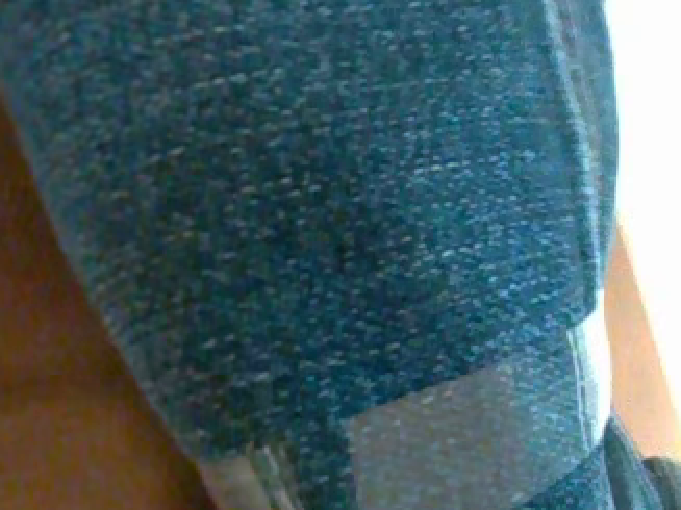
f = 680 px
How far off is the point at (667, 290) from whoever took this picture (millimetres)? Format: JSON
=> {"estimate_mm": 528}
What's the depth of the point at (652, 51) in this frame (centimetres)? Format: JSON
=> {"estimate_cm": 46.1}
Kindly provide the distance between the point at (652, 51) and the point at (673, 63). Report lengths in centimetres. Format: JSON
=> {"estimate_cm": 1.7}
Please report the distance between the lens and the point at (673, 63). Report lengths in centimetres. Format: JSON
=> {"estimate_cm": 45.6}
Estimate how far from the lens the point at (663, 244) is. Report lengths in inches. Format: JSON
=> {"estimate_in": 20.2}
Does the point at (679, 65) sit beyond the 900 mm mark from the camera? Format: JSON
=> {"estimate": false}
